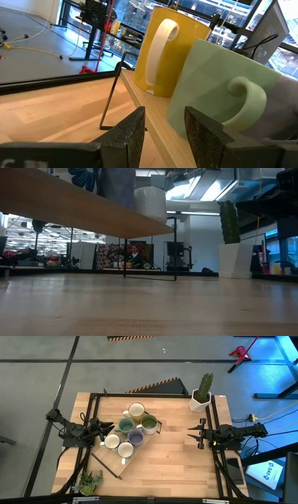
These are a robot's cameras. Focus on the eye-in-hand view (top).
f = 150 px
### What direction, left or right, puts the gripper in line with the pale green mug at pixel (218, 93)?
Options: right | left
right

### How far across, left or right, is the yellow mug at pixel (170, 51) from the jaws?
16 millimeters to the right

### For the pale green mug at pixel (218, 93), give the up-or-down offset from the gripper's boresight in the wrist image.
3 millimeters up

